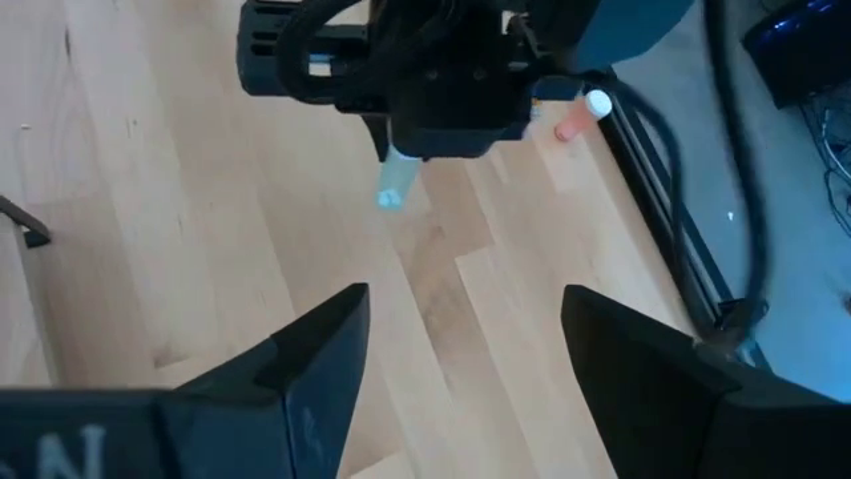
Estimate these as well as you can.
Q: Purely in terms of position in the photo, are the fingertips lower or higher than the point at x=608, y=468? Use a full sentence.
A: In the photo, the fingertips appear higher than the point at x=608, y=468.
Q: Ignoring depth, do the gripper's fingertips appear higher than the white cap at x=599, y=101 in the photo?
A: No.
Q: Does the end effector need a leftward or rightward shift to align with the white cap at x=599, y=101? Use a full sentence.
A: To grasp the white cap at x=599, y=101, the jaws have to slide right.
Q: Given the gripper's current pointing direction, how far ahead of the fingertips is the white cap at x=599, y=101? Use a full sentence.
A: The axial distance from the jaws to the white cap at x=599, y=101 is 34.6 centimeters.
